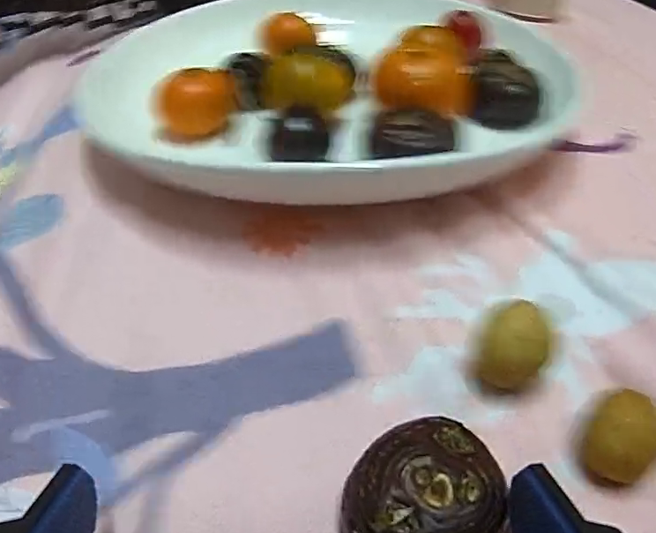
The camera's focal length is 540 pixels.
Looking through the camera, the point at (17, 56) is about 366 millimetres away.
The camera sees the point at (438, 5) at a depth of 336 millimetres.
Between the point at (438, 5) and the point at (488, 26), the distance is 43 millimetres.
Measured from the camera, the point at (189, 200) is 221 millimetres away.
Measured from the camera, the point at (354, 174) is 171 millimetres away.
Between the point at (190, 52) and the point at (552, 50), the one that lies farther from the camera is the point at (190, 52).
The distance from the camera to the point at (488, 26) is 312 millimetres.
